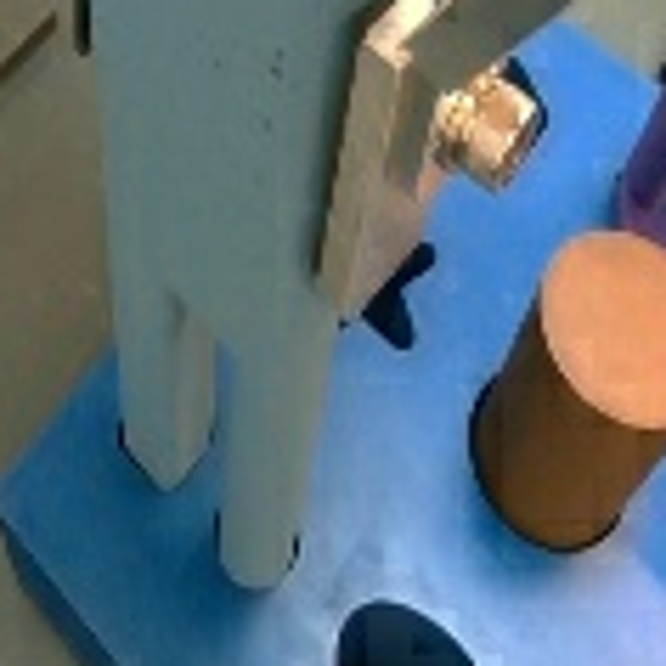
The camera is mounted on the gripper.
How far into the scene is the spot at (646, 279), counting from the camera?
22.1cm
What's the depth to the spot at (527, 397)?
22.2cm
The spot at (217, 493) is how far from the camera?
23.7cm
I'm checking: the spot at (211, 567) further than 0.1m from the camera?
yes
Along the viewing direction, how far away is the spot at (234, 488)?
19.8cm
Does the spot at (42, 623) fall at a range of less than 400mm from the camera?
yes
